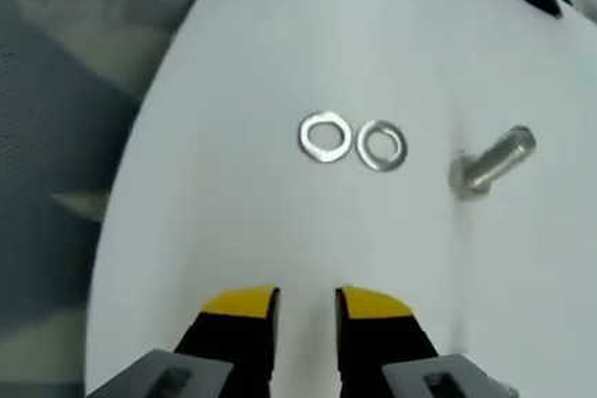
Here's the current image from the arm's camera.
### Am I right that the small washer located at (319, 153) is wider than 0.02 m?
yes

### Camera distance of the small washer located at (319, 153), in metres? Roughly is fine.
The camera is separated from the small washer located at (319, 153) by 0.19 m.

